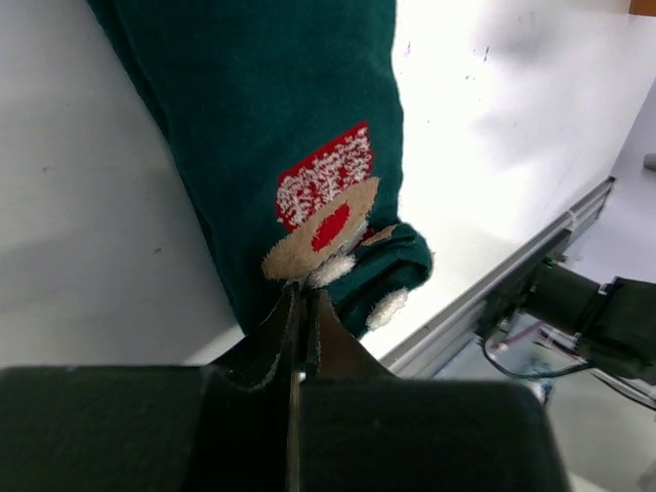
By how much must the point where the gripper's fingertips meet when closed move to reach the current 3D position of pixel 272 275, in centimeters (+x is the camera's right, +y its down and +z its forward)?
(-1.2, -0.9, -2.0)

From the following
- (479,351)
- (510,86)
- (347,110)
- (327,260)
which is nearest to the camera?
(347,110)

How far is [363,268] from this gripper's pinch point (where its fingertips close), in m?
0.023

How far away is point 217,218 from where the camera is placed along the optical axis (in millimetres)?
109

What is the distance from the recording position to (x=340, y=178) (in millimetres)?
132

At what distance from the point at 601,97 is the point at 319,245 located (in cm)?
36.4

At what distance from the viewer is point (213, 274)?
0.430 ft

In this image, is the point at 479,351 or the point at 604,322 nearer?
the point at 604,322

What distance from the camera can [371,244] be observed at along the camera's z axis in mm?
157

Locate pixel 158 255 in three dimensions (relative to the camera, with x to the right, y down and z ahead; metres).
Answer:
(-0.048, 0.002, 0.114)

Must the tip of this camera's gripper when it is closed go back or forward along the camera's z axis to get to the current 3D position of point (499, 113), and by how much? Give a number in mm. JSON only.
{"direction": "forward", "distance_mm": 78}

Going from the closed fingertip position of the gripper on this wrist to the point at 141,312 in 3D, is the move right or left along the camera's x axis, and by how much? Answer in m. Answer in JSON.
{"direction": "left", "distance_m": 0.049}

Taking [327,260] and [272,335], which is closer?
[272,335]

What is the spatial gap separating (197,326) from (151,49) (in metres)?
0.087

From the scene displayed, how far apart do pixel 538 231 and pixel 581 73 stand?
0.169m

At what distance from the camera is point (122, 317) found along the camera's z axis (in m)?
0.114

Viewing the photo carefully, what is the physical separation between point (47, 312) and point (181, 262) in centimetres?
3.6

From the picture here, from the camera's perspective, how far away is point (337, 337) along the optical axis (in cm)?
9.6

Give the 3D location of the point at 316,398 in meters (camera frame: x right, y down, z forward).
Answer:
(-0.001, 0.012, 0.032)

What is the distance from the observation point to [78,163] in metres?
0.089

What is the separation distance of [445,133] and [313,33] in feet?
0.363

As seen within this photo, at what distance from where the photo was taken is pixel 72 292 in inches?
3.97

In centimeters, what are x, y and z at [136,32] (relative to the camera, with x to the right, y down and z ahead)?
(-3.8, -4.3, 7.9)

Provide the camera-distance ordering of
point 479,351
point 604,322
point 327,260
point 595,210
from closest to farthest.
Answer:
point 327,260
point 604,322
point 479,351
point 595,210

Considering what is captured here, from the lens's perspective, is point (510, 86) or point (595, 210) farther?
point (595, 210)

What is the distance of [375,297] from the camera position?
16.0 centimetres

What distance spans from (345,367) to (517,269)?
368 mm
